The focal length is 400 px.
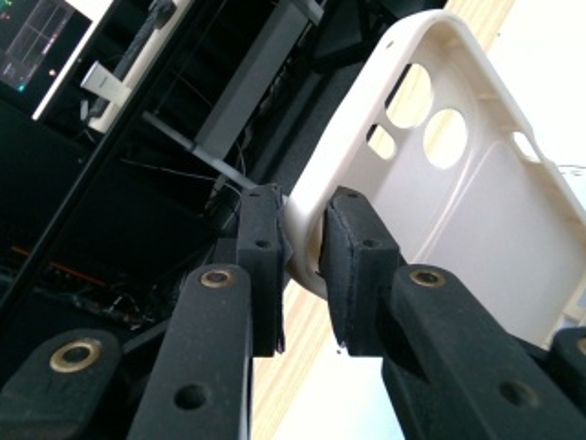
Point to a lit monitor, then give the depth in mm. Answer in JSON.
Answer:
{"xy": [17, 43], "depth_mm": 1136}

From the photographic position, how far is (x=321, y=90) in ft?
5.83

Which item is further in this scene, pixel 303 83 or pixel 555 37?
pixel 303 83

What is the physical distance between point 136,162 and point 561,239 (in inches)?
63.30

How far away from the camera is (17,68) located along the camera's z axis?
115.2 centimetres

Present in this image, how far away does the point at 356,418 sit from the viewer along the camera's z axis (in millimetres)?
250

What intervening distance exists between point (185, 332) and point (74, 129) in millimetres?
1493

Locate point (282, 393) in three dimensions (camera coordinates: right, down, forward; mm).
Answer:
(-8, 134, 308)

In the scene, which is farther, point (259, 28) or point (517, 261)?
point (259, 28)

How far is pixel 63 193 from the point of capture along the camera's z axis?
1.35 metres

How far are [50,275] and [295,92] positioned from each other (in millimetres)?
1349

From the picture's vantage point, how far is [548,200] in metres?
0.15

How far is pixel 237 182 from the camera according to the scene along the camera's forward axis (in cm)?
160.7

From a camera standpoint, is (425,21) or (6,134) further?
(6,134)

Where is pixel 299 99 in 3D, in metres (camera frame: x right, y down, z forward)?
(0.028, -0.566, 1.880)

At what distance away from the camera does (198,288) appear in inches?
2.82

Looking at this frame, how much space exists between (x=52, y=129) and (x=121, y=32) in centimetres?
44.5

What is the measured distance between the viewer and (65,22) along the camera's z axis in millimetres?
1185
